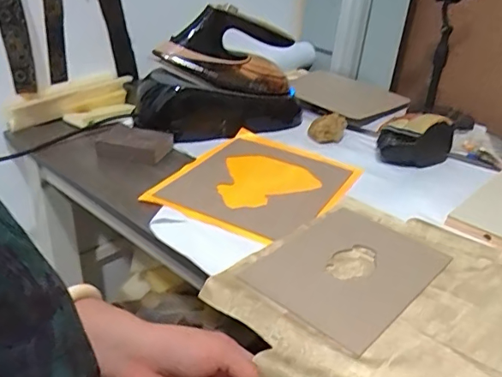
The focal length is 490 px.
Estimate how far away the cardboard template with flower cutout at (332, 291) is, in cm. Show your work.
Edges: (238, 275), (450, 257)
True span ≈ 22.9 cm
Apparent span = √((450 − 238)² + (275 − 257)²) = 213 px
Distance = focal length × true span ÷ apparent span = 490 × 22.9 ÷ 213 = 52.7 cm
